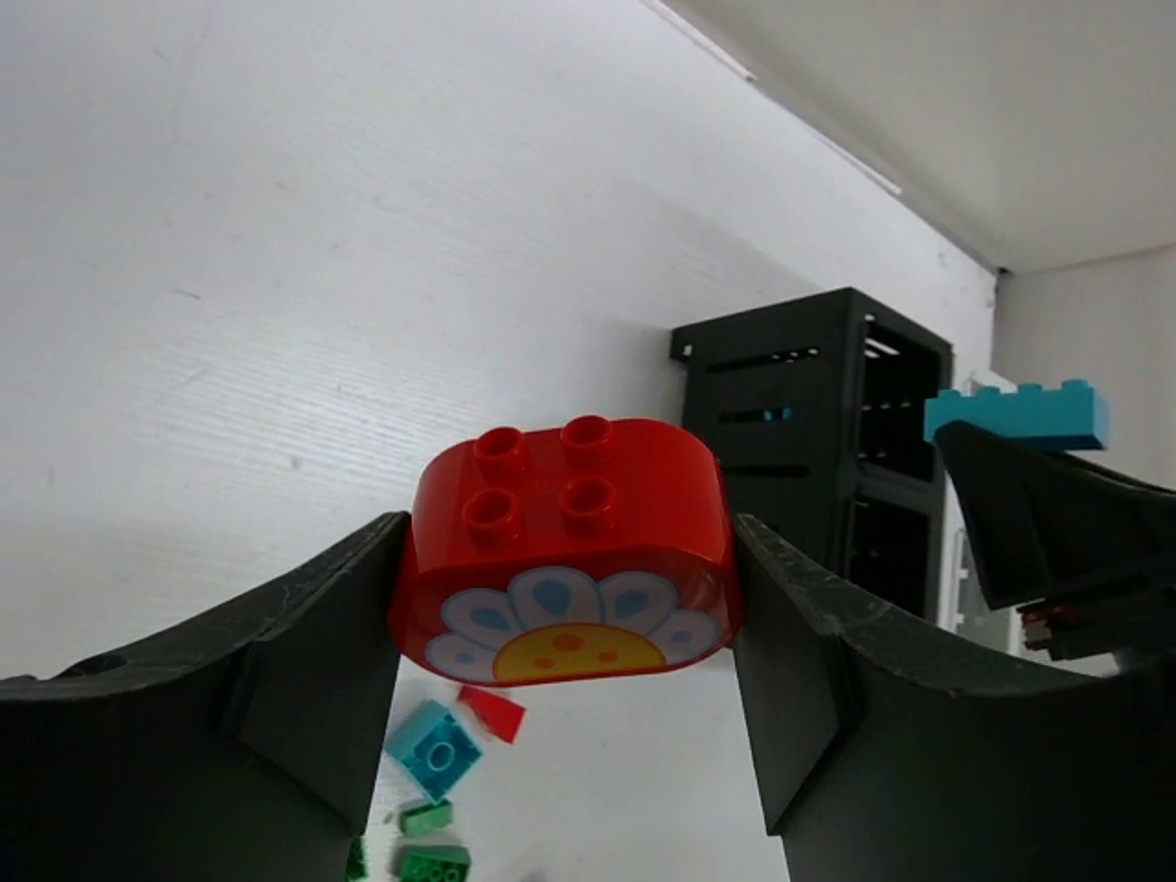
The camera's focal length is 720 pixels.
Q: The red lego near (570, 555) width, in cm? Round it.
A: ~6 cm.
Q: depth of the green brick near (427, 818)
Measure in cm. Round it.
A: ~35 cm.
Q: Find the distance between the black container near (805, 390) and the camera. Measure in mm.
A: ~368 mm.
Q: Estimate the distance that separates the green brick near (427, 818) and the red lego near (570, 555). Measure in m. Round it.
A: ~0.29 m.
